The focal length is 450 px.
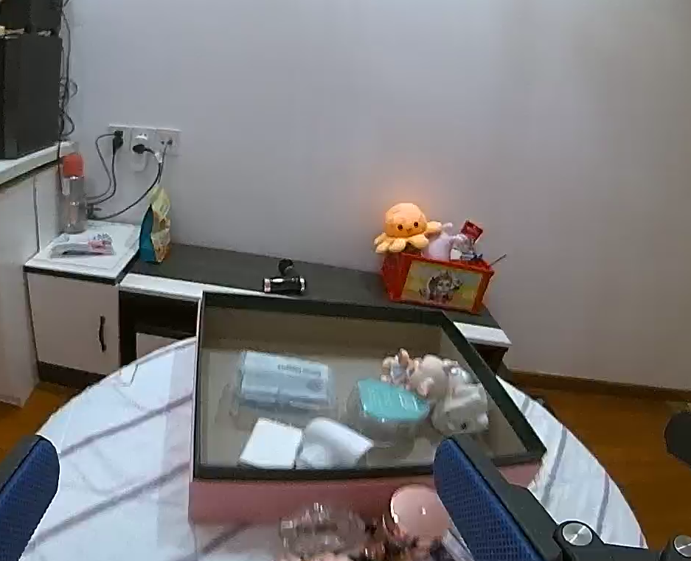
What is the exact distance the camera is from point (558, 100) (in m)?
1.430

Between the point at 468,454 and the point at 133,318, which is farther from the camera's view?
the point at 133,318

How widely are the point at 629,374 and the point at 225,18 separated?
235.8 centimetres

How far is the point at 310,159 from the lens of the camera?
1427 mm

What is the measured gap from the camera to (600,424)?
5.765 feet

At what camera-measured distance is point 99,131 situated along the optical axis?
4.208ft

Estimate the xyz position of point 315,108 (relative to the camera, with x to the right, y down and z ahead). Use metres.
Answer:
(-0.077, -0.539, 1.361)

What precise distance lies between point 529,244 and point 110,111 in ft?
5.094

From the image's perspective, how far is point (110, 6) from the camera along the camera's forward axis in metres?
1.117

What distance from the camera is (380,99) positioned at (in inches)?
54.08

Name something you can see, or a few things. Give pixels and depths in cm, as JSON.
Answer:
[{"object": "teal round case", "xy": [390, 401], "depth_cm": 38.0}, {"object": "dental flosser pack", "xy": [283, 375], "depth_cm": 38.3}, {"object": "shallow box", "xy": [364, 497], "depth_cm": 28.6}, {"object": "white charger", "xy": [272, 441], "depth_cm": 32.0}]

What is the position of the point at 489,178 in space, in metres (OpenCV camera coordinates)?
(0.516, -0.356, 1.520)

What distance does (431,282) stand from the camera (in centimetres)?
140.4

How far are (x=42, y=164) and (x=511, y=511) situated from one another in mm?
1403

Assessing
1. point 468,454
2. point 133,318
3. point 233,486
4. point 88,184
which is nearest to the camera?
point 468,454

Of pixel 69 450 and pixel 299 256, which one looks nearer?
pixel 69 450

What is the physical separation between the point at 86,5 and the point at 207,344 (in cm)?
133.9

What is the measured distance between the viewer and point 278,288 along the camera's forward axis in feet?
4.145
